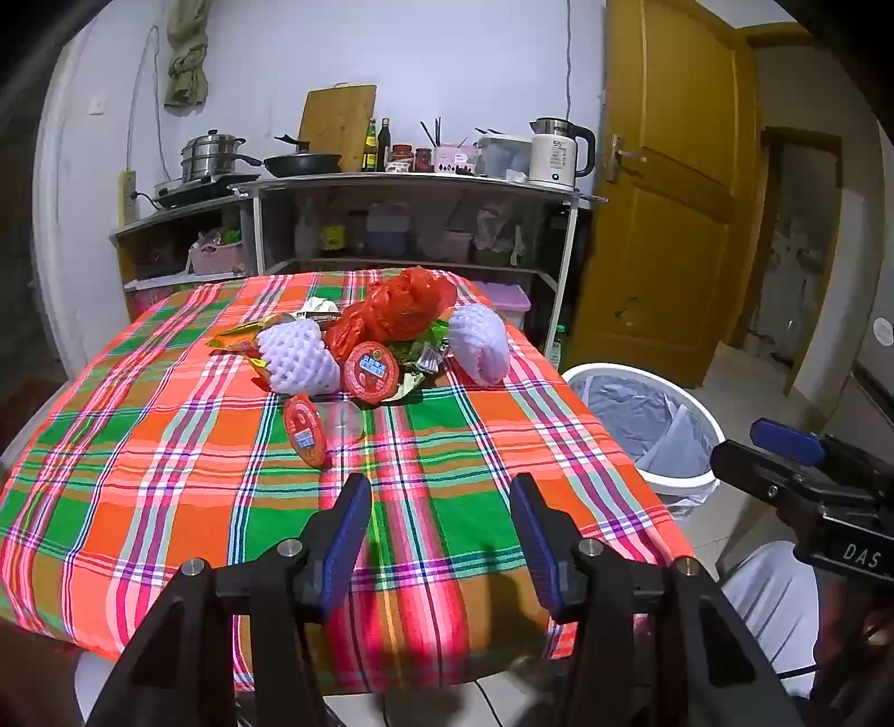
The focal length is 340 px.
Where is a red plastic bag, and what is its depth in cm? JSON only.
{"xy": [405, 305], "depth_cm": 24.6}
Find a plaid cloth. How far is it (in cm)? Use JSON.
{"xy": [185, 470], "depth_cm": 18.3}
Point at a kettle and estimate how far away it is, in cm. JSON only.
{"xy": [559, 151], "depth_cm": 78.9}
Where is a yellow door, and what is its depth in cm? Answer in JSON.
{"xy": [671, 185], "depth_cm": 89.5}
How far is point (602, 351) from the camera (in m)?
1.281
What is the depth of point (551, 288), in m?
1.229
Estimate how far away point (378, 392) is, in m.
0.263
